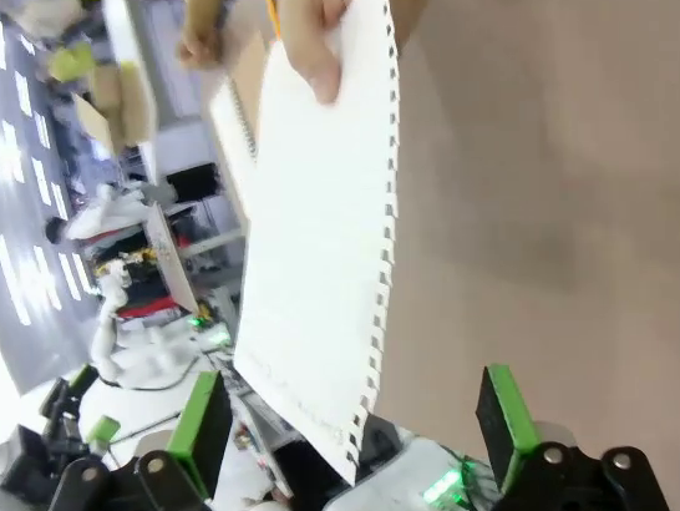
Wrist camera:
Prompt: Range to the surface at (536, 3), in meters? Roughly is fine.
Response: 0.20 meters

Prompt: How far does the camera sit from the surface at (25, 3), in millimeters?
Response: 2656 millimeters

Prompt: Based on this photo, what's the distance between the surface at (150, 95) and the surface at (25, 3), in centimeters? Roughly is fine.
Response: 286 centimeters

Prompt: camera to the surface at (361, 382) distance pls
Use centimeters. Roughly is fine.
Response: 18 centimeters

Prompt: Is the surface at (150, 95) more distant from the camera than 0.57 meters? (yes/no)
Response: Yes

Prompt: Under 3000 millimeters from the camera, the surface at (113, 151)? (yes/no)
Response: Yes

